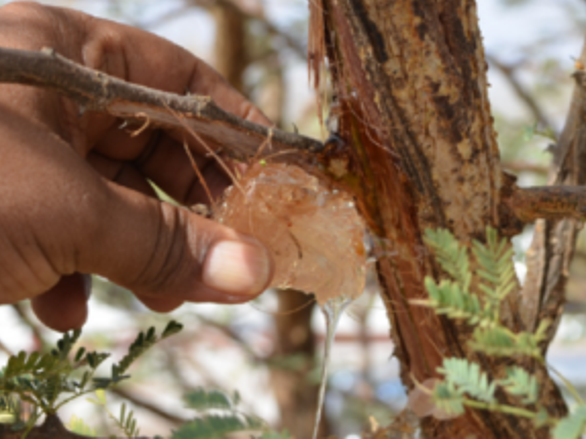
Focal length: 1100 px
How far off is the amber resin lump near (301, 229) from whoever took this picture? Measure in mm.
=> 340 mm
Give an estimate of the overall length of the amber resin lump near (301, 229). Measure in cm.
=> 5.0 cm
